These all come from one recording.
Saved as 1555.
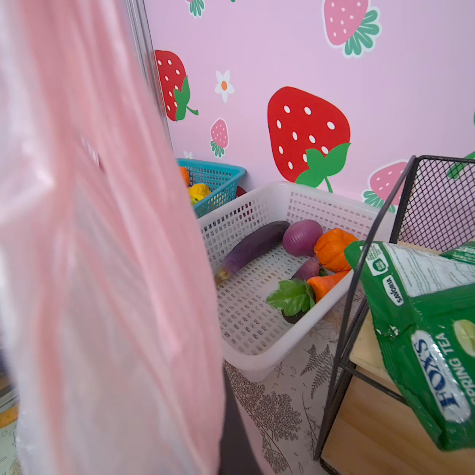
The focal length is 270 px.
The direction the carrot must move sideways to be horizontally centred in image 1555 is left.
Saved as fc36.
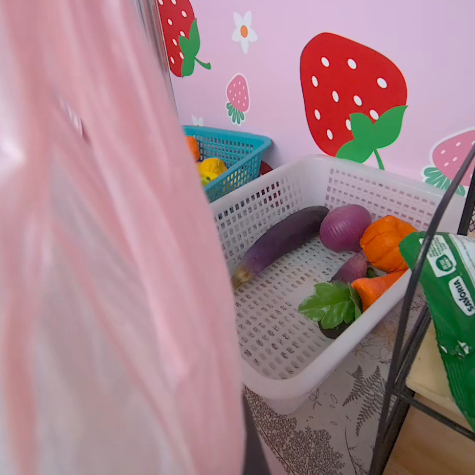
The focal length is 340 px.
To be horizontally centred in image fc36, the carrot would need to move left.
